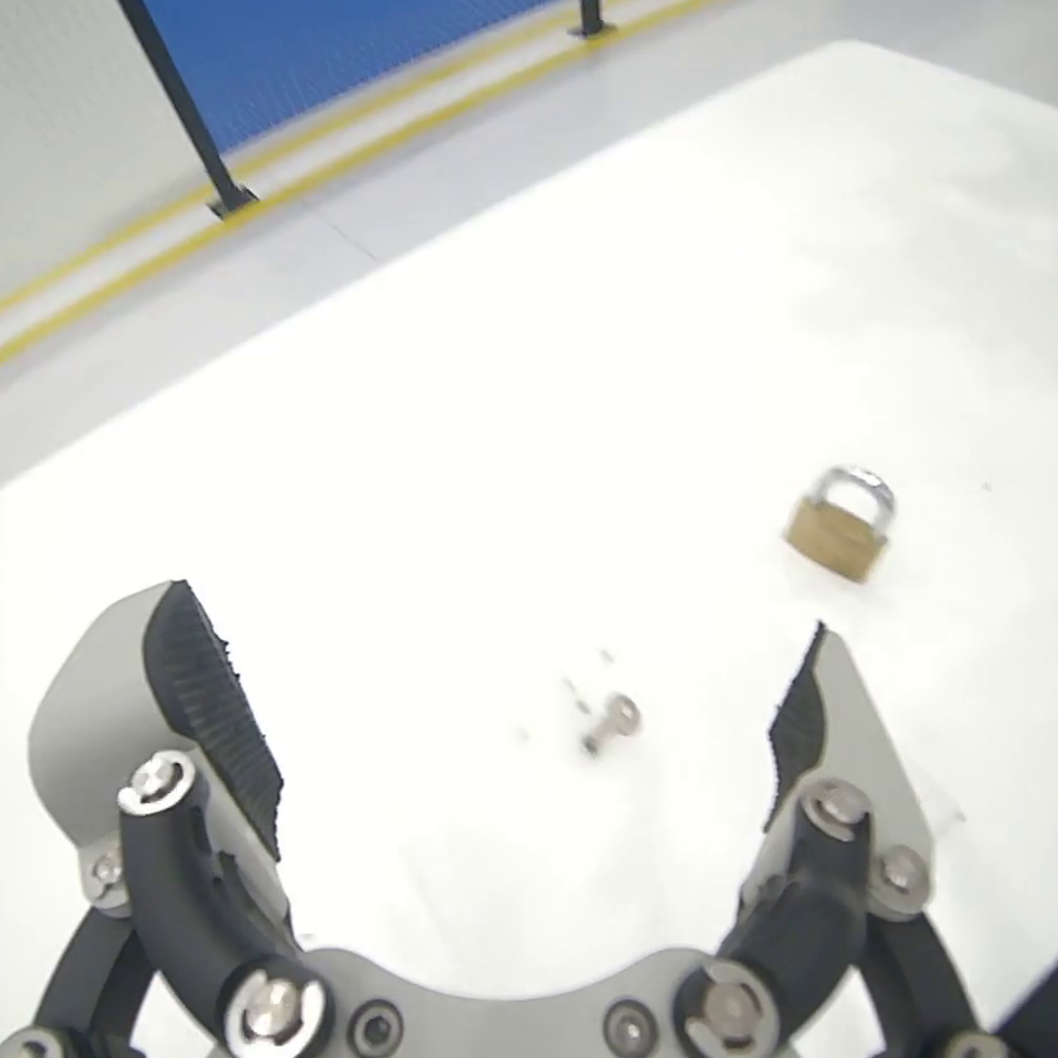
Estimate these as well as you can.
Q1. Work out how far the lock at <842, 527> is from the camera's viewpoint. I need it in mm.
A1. 284 mm.

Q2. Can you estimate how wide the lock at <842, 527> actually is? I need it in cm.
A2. 4.4 cm.

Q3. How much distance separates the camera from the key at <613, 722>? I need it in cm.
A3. 27.9 cm.

